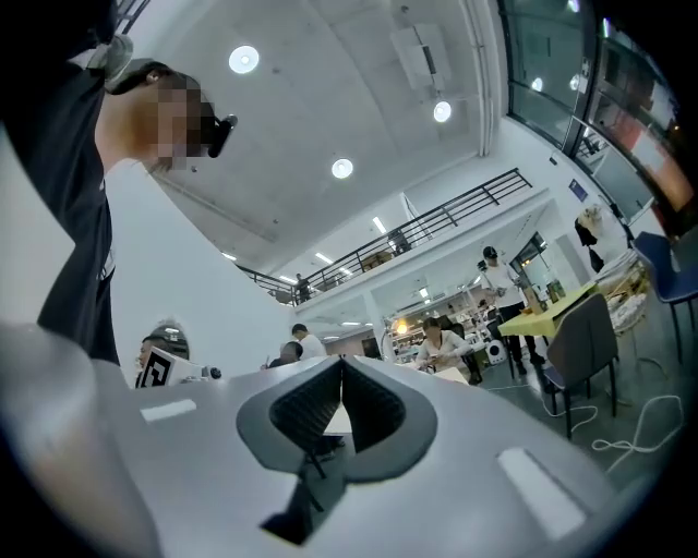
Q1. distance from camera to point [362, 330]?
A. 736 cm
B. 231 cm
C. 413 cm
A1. A

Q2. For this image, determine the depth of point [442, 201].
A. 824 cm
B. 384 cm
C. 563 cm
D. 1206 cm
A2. B

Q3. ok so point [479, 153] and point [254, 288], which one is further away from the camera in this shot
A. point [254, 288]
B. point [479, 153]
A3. B

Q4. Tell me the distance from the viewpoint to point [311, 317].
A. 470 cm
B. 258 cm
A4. A

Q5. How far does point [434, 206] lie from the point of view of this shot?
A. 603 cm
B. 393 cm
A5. B

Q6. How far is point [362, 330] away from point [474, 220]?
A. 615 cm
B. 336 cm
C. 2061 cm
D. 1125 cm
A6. A

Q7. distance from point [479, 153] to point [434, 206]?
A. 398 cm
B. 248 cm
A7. B

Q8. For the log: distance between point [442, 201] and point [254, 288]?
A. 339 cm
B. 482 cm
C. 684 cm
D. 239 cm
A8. B

